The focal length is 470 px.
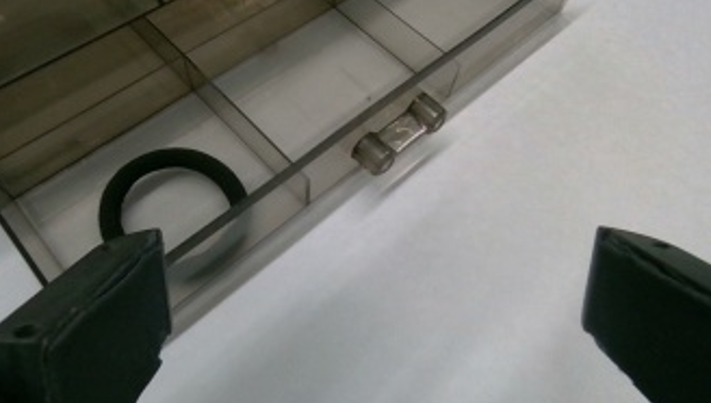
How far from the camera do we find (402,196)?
0.164 meters

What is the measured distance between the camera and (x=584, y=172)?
6.86 inches

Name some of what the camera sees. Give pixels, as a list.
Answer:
- small clear knob [399,131]
- black ring [170,206]

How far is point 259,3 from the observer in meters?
0.178

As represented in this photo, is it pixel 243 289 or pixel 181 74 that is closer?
pixel 243 289

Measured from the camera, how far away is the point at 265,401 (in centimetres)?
12.8

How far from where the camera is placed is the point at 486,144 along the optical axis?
6.99 inches

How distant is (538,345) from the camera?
14.2cm

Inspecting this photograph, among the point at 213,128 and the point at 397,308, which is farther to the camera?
the point at 213,128

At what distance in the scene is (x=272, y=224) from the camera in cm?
14.9

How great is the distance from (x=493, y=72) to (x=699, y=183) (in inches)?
3.31

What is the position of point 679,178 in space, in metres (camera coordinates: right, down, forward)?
(0.117, -0.008, 0.176)

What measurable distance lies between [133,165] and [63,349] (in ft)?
0.355

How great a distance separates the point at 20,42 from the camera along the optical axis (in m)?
0.124

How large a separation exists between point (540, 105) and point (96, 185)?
168 mm

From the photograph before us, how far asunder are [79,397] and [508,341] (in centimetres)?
11.8

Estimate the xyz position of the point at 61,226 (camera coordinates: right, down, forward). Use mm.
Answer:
(-97, 8, 149)

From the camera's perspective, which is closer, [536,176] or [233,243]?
[233,243]
